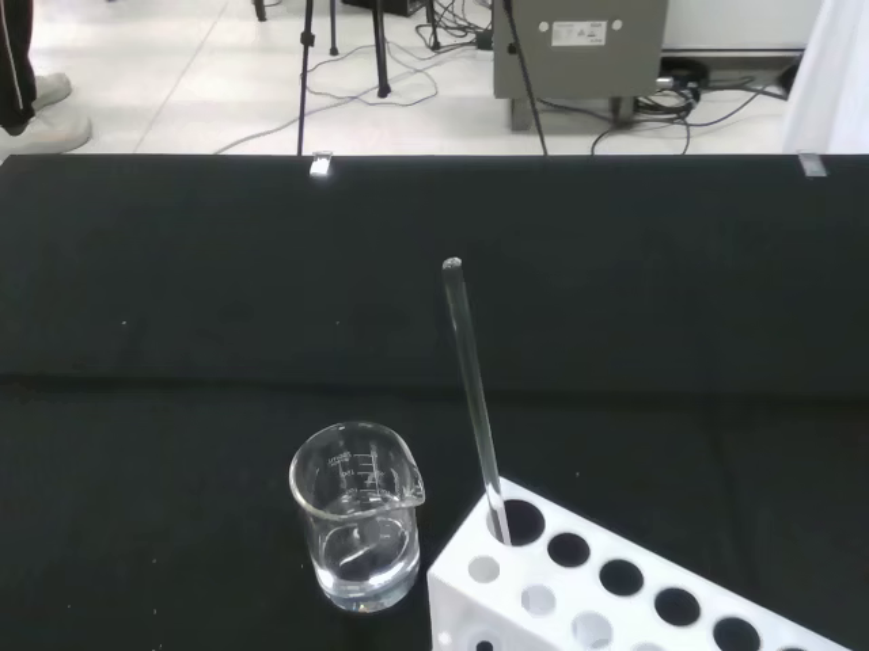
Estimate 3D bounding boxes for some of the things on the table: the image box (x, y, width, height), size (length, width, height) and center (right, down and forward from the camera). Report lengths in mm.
1. glass beaker: [289, 422, 136, 191]; [68, 66, 100]; [-43, 114, 484] mm

